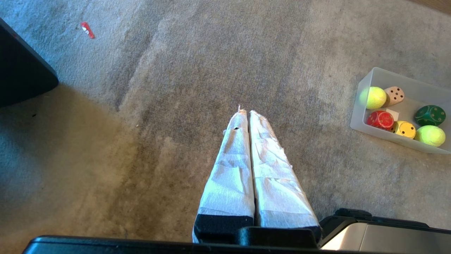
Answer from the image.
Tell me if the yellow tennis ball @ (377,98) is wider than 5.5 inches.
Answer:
No.
